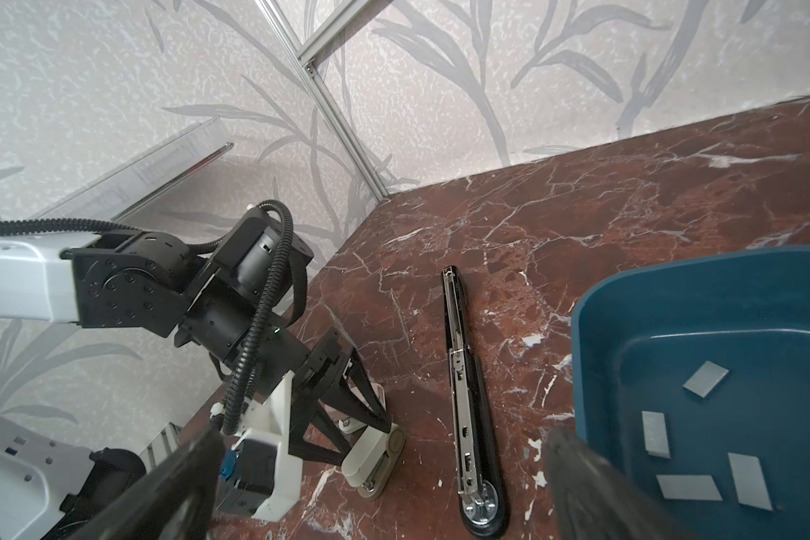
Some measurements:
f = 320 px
Input: If a marble started at the staples and rolled straight toward the left edge of the photo, would it cross the photo's centre line?
Output: yes
Input: Swiping the staples toward the gripper: right or left, from the camera's view?
Output: left
